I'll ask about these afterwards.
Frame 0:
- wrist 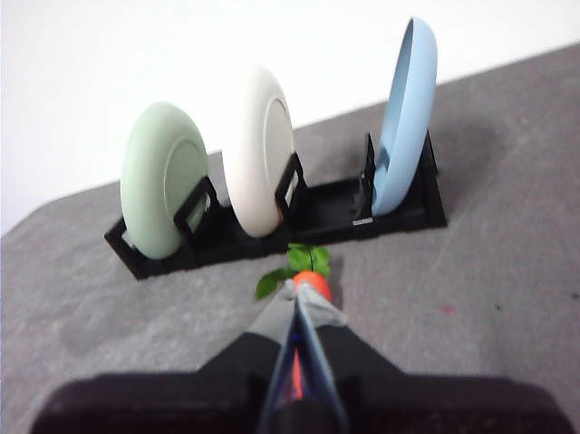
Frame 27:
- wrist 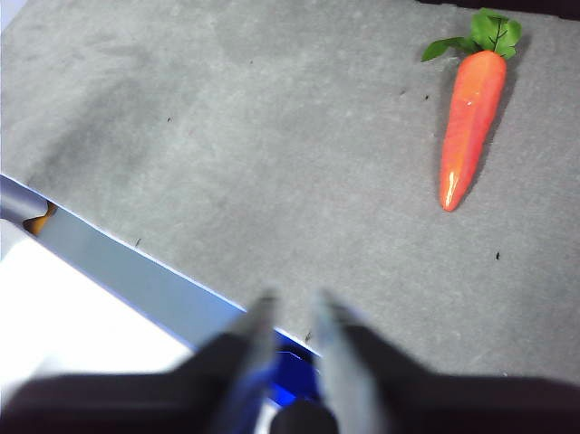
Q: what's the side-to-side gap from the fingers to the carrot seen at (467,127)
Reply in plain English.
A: 14.0cm to the right, more or less.
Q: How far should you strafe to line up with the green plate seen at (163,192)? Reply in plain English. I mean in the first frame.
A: 15.0cm to the left, roughly.
